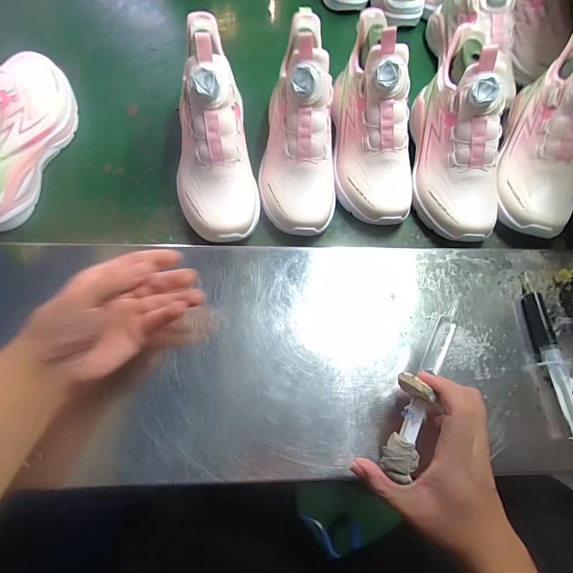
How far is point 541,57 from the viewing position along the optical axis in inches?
19.65

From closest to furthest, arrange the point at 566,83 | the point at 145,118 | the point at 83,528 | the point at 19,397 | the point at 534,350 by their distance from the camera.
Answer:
the point at 19,397, the point at 83,528, the point at 534,350, the point at 566,83, the point at 145,118

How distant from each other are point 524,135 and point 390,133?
18.1 cm

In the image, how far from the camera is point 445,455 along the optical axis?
25.0 cm

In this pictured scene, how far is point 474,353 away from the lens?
346 millimetres

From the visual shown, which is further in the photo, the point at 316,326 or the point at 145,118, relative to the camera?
the point at 145,118

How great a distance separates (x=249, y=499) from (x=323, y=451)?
0.14 m

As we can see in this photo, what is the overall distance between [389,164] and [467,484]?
337 millimetres

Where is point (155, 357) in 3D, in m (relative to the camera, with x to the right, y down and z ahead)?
(-0.128, 0.070, 0.327)

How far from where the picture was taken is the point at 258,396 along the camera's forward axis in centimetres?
32.0

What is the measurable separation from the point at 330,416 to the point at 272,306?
0.12 meters

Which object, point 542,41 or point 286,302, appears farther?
point 542,41

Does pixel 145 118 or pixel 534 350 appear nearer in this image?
pixel 534 350

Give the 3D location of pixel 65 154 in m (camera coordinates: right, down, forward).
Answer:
(-0.295, -0.176, 0.444)

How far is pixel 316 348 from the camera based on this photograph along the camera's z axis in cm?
34.0

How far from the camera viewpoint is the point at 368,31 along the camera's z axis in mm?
415

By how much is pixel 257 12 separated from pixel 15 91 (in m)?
0.84

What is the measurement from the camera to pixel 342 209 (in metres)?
0.44

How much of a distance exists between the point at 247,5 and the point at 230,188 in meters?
0.89

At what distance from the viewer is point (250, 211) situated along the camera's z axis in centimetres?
40.0

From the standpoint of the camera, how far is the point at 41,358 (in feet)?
0.80

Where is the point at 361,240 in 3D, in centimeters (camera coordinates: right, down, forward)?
(9.7, -6.0, 43.2)

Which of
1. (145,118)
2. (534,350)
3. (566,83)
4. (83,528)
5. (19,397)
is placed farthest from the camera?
(145,118)
